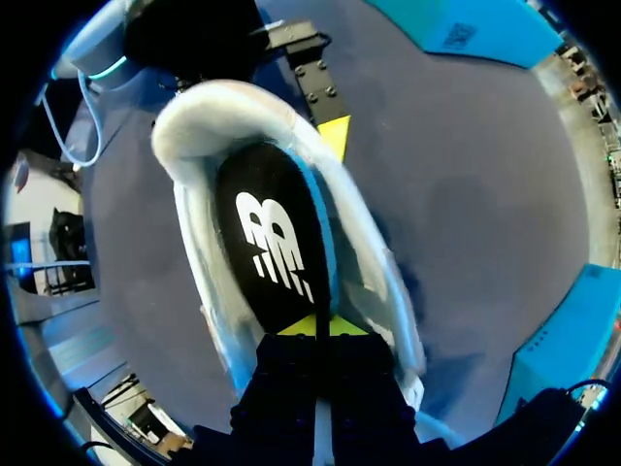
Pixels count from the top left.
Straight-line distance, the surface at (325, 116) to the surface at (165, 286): 9 inches.
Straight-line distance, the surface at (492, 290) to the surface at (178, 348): 15 inches.
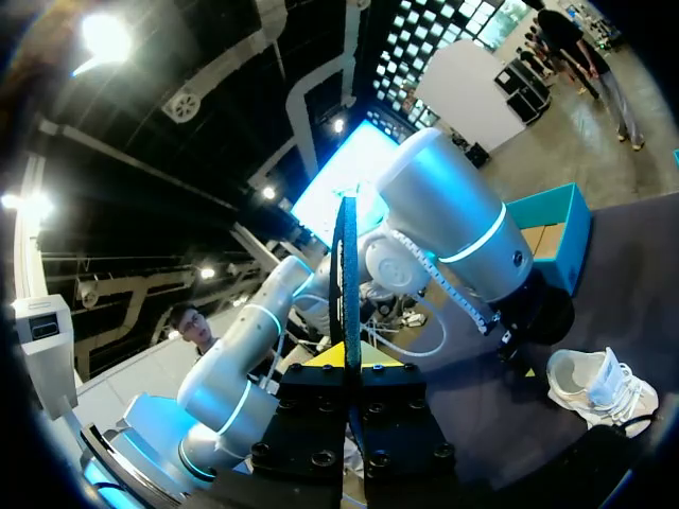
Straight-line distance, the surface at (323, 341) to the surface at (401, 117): 257 inches.
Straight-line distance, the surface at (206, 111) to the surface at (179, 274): 175 inches.
